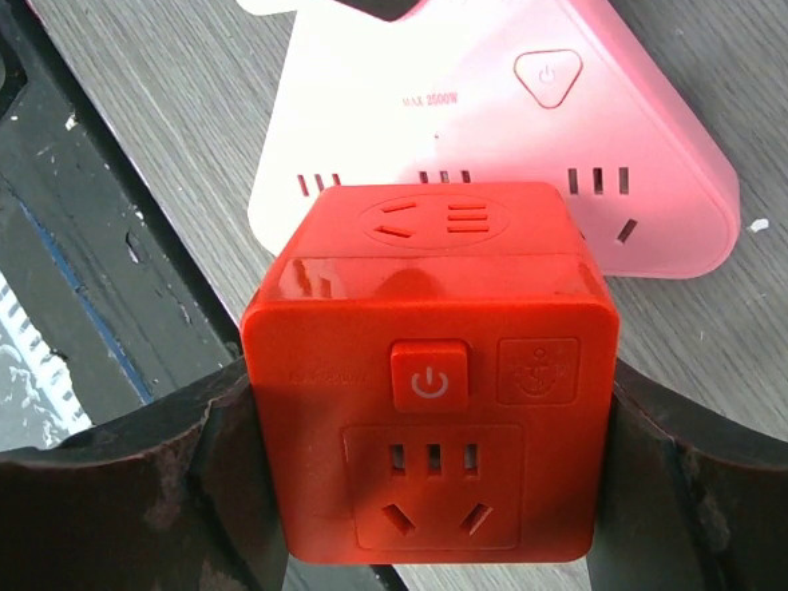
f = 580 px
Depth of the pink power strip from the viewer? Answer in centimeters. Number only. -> 14.3
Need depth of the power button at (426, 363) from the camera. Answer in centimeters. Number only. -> 8.9
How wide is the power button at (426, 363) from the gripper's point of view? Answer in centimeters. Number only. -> 1.2
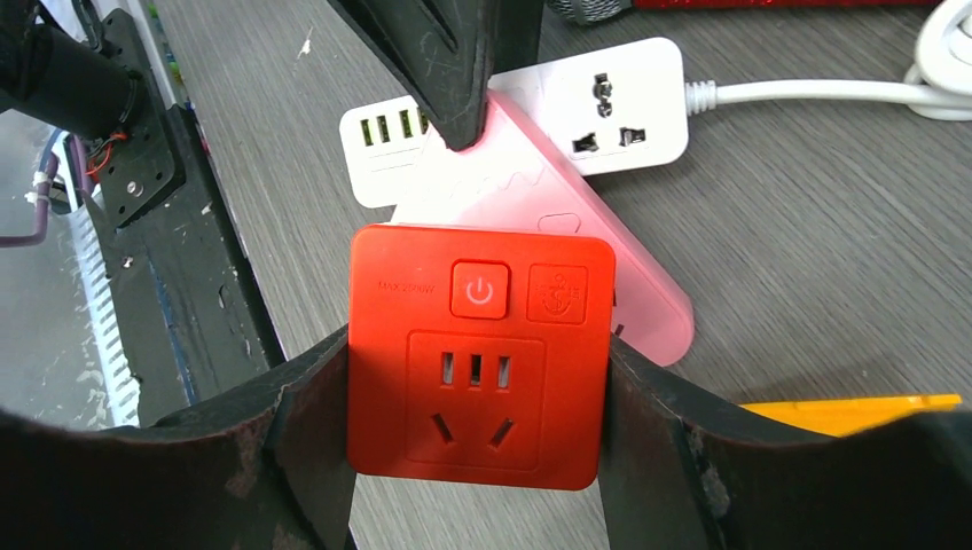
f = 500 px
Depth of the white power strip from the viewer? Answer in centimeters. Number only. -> 20.3
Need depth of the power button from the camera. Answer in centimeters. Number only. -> 10.9
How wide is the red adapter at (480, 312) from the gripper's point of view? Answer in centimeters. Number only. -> 5.8
